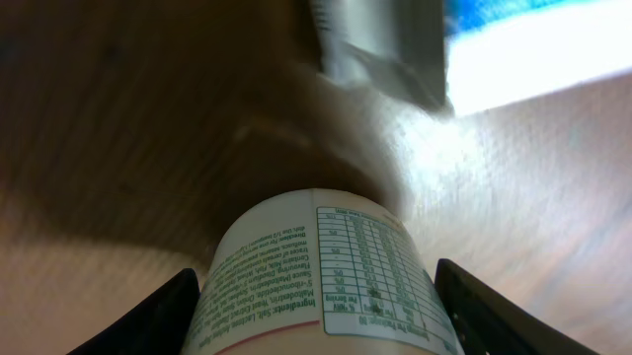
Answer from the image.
Query: What depth does the camera see the small white tub at (320, 257) at? A rough figure will do.
Result: 71 millimetres.
Query: What's the lateral misalignment of the small white tub at (320, 257) relative to the jaws? A rough figure will do.
Result: Right: 2 millimetres.
